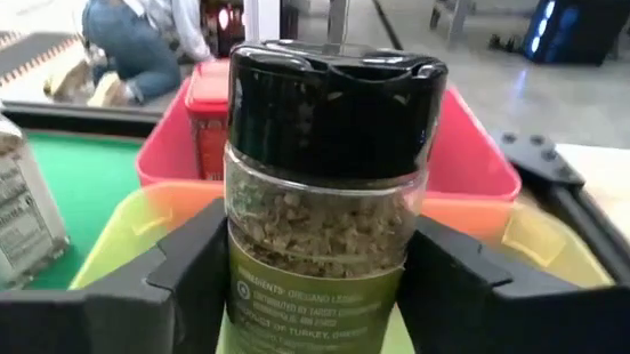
Input: L/R offset to the red lid from the tips? Tell me briefly.
Output: Roughly 4.7 cm to the left.
Input: Determine how far the end effector tips are from the dark-lidded oregano jar seen at (333, 104). Tell me briefly.
Output: approx 5.2 cm
Input: gripper pushed 5 cm where it points... still short of the red lid?
Output: yes
